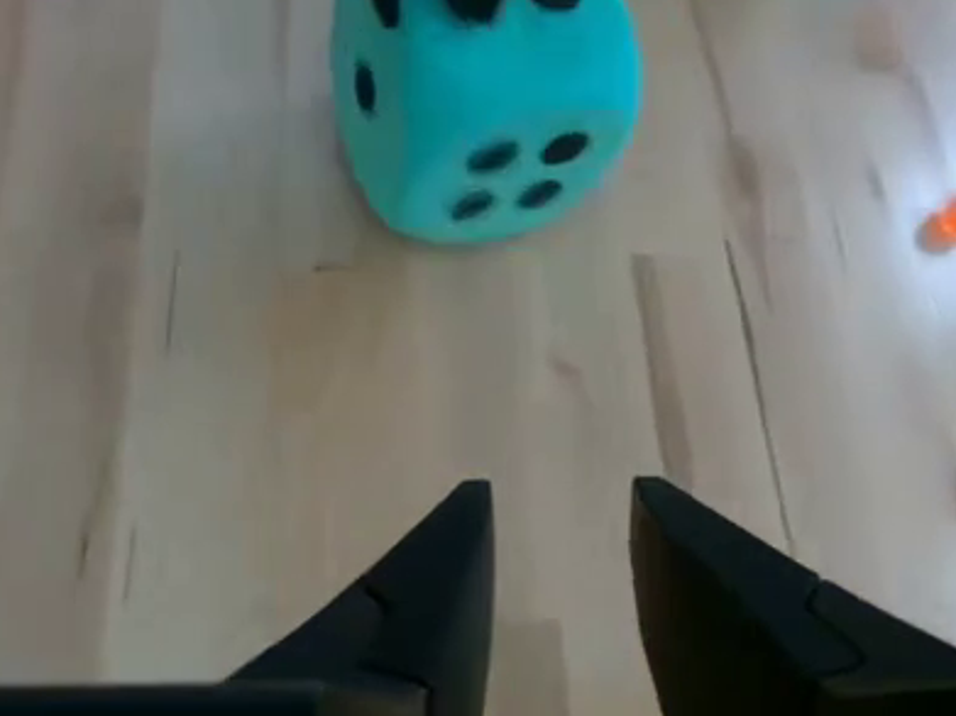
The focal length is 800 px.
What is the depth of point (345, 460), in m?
0.256
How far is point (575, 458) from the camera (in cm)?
27.6
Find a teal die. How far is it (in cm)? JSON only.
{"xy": [487, 64], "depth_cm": 22.2}
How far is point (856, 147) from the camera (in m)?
0.368
